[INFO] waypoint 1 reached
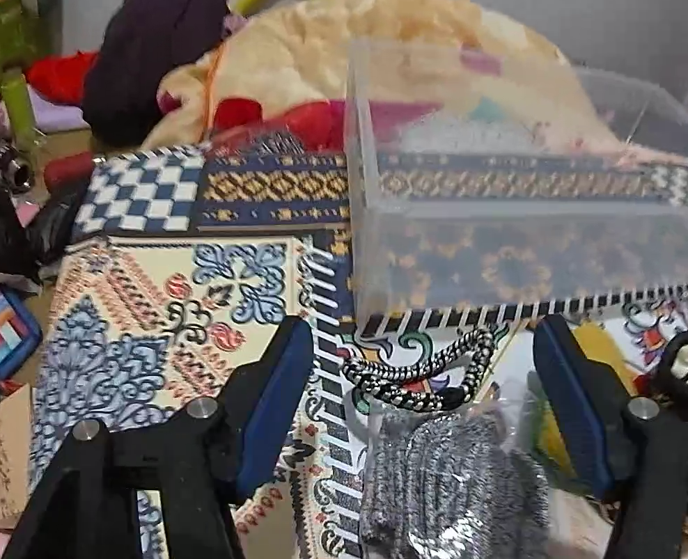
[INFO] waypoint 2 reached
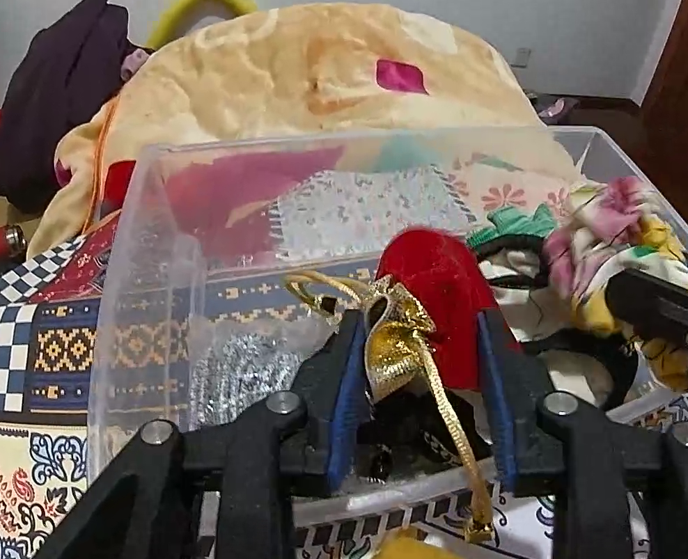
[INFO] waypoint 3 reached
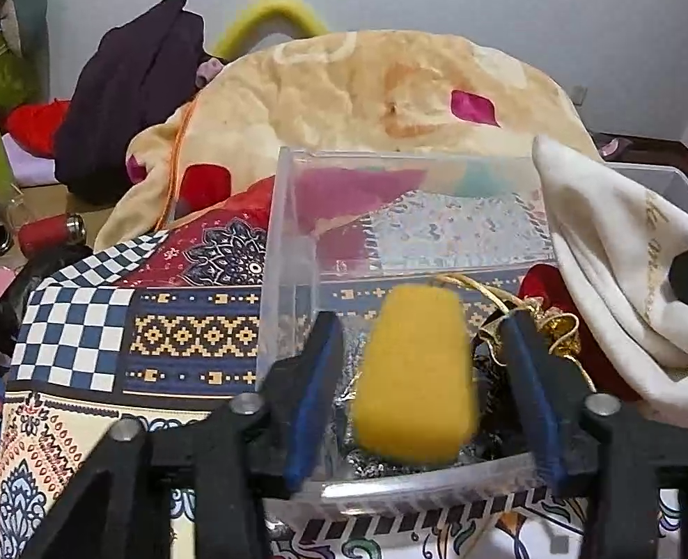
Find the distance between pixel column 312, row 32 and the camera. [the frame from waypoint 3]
1.280 m
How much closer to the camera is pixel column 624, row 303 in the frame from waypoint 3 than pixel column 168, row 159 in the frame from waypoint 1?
0.156 m
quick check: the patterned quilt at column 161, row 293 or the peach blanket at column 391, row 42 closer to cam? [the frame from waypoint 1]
the patterned quilt
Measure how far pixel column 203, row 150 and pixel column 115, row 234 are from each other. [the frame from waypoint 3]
0.175 m
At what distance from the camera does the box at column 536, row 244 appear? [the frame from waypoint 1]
0.168 m
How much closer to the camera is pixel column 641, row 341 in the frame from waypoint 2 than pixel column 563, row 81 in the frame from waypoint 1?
0.141 m
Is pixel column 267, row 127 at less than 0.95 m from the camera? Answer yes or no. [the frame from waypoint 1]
yes
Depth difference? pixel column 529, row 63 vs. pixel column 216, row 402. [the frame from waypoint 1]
0.167 m
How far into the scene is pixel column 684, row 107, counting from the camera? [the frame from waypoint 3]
1.589 m
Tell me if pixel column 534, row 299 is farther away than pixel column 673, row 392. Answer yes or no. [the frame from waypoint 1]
yes
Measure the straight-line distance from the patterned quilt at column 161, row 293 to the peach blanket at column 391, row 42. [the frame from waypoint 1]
0.204 m
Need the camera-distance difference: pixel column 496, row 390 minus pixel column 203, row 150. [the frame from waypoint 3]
-0.415 m
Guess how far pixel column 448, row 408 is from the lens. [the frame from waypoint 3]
0.121 m
